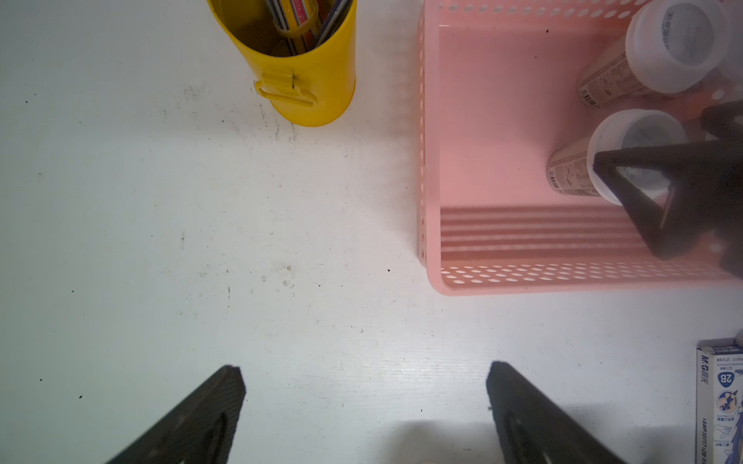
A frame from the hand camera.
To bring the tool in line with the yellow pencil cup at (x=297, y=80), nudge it left.
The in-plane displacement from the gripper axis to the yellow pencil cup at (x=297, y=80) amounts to 5 cm to the left and 9 cm up.
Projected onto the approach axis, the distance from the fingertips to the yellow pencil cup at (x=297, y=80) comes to 13 cm.
